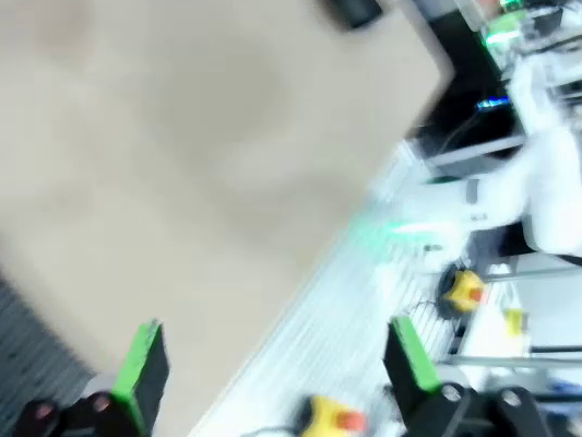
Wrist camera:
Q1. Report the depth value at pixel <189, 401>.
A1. Somewhere near 37 centimetres.

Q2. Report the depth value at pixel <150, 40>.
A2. Somewhere near 40 centimetres.

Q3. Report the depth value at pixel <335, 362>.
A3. Somewhere near 71 centimetres.

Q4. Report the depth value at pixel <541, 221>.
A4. Somewhere near 62 centimetres.

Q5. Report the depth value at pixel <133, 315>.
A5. Somewhere near 35 centimetres.

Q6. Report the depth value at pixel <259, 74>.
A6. Somewhere near 49 centimetres.

